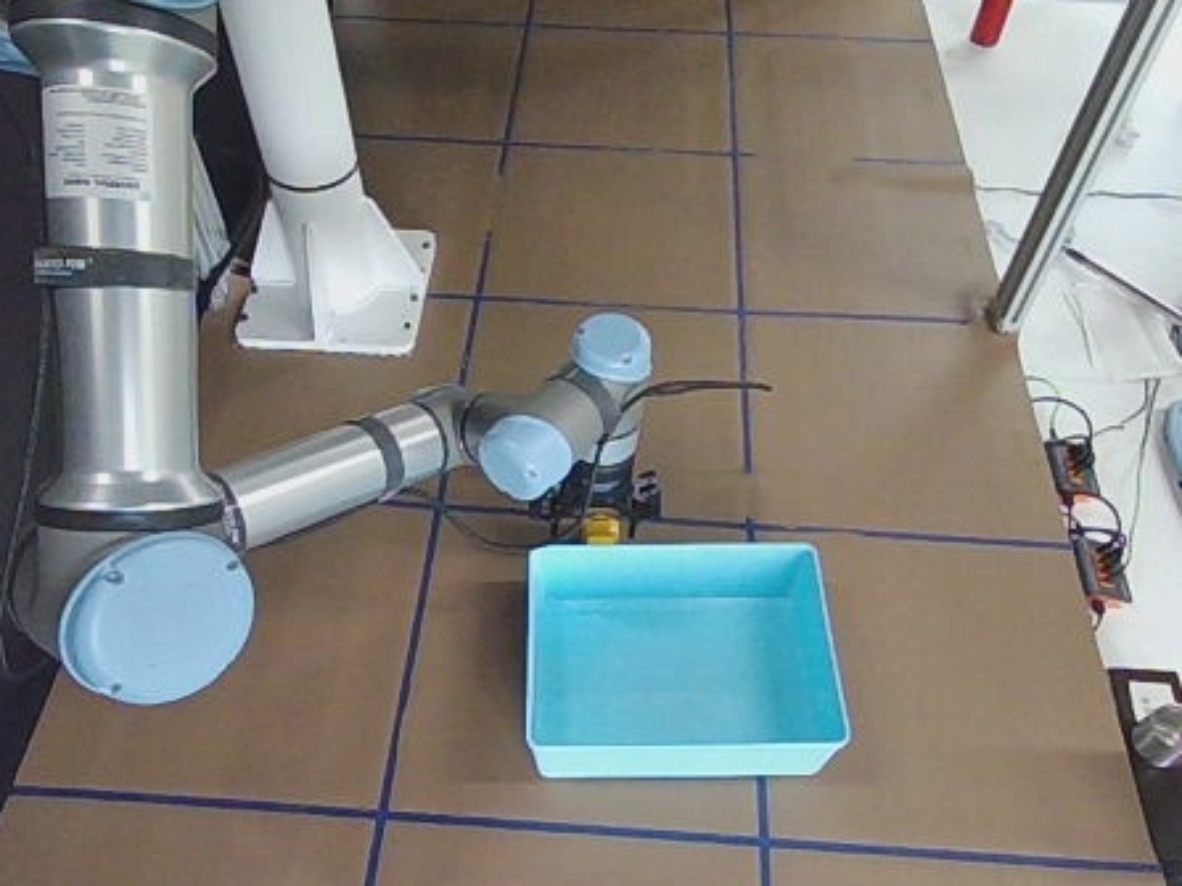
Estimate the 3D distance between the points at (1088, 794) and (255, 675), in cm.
92.1
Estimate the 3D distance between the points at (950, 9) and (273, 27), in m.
1.730
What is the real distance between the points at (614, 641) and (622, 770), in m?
0.166
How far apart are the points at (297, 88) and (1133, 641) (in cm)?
125.1
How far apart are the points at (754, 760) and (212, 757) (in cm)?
58.1
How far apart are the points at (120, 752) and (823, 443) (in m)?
0.944
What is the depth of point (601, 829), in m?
1.011
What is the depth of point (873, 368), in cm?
139.9
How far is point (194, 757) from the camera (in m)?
1.060
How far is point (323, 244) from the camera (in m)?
1.350
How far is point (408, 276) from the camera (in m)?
1.466
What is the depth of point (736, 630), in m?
1.145
